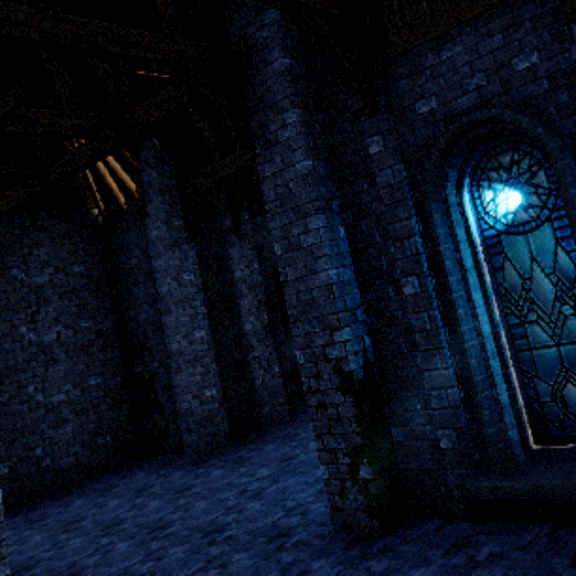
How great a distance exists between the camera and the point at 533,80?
246 inches

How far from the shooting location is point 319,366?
8.63m

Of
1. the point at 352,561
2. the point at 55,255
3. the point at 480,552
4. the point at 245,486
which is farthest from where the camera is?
the point at 55,255

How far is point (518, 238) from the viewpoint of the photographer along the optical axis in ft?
23.4

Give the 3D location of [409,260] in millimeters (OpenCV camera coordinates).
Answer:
(1603, -381, 7800)

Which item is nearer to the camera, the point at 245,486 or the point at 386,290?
the point at 386,290

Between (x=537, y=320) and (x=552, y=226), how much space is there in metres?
1.17

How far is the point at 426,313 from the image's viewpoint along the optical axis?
25.4 ft

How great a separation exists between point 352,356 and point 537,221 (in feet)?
9.89

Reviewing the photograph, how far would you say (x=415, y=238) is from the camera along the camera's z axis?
768 cm

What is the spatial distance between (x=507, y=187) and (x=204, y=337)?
11.1 metres

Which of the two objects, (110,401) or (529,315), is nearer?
(529,315)

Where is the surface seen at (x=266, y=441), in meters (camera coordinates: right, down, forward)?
(-0.38, 3.59, 16.15)

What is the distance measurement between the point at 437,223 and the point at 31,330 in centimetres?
1323

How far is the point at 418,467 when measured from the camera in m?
8.29

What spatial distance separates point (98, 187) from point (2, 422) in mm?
6387

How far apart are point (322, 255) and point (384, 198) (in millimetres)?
1146

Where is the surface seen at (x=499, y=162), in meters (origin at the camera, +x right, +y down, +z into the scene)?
(2.66, -1.57, 7.12)

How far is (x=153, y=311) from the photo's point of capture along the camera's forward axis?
17.8 meters

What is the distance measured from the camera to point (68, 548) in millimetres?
12097

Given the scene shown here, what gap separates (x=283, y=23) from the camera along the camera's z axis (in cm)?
845

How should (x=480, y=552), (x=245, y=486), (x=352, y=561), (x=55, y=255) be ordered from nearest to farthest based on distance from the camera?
(x=480, y=552)
(x=352, y=561)
(x=245, y=486)
(x=55, y=255)

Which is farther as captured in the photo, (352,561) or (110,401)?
(110,401)
